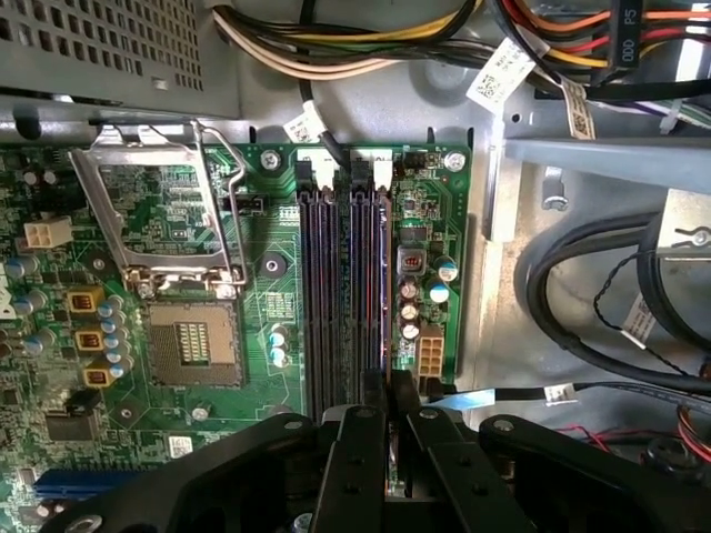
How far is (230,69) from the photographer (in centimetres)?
16.3

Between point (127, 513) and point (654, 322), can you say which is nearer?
point (127, 513)

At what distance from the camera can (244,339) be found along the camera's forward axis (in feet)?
0.64

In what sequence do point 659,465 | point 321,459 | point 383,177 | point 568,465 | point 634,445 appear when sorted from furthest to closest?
point 634,445
point 659,465
point 383,177
point 321,459
point 568,465

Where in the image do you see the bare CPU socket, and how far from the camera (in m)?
[196, 339], 0.195 m

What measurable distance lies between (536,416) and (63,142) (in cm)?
24.9

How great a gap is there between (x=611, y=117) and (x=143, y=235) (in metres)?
0.19

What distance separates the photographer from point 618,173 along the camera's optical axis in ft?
0.30

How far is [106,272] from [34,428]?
0.10 metres

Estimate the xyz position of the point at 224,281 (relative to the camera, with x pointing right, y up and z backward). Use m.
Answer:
(-0.055, -0.004, -0.182)

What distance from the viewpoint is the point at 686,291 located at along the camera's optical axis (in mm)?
195

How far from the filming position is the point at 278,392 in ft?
0.67

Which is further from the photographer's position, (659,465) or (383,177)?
(659,465)

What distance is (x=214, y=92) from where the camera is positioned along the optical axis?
0.15 meters

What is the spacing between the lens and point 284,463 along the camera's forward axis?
10.6 centimetres

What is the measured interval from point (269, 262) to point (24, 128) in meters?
0.11

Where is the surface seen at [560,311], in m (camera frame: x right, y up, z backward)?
(0.095, -0.019, -0.204)

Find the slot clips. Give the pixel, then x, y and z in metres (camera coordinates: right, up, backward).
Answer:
(376, 170), at (0.007, 0.035, -0.154)

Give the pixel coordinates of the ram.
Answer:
(386,290)

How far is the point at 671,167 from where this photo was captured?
7.5cm
